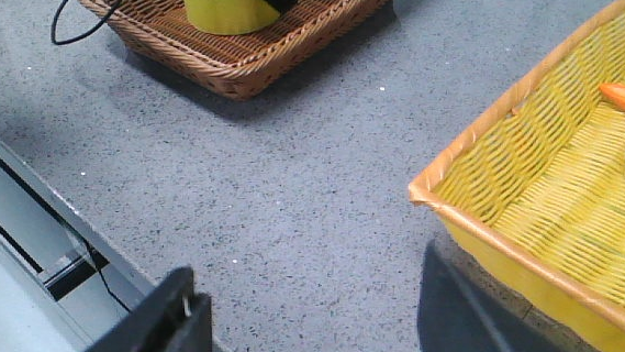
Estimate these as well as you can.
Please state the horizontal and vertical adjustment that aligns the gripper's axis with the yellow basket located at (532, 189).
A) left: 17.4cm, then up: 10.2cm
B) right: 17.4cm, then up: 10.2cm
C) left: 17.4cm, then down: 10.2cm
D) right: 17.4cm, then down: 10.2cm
D) right: 17.4cm, then down: 10.2cm
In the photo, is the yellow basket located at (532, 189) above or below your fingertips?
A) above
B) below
A) above
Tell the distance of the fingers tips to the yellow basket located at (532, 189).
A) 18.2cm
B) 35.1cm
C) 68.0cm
B) 35.1cm
